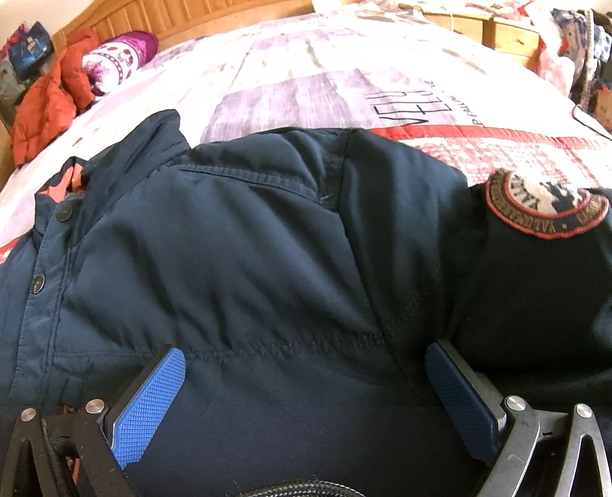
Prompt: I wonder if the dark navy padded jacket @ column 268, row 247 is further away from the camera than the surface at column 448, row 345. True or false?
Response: True.

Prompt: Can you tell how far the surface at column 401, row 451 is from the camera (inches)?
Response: From where the picture was taken, the surface at column 401, row 451 is about 2.7 in away.

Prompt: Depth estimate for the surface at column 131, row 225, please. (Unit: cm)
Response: In this image, the depth of the surface at column 131, row 225 is roughly 11.4 cm.

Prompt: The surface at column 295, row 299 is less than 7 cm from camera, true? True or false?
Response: False.

